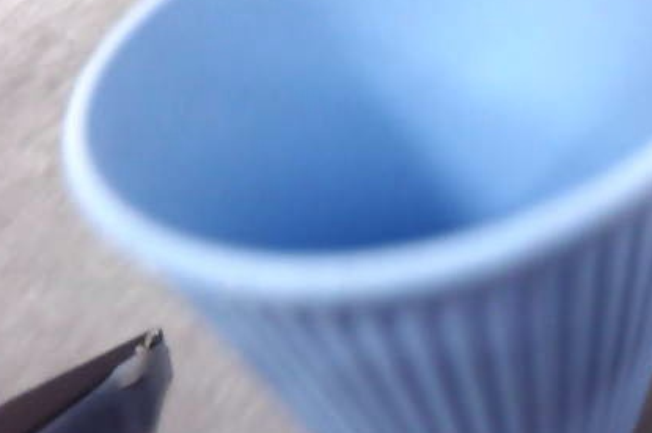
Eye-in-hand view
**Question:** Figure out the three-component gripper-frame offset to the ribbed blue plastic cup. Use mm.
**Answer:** left by 2, up by 39, forward by 15

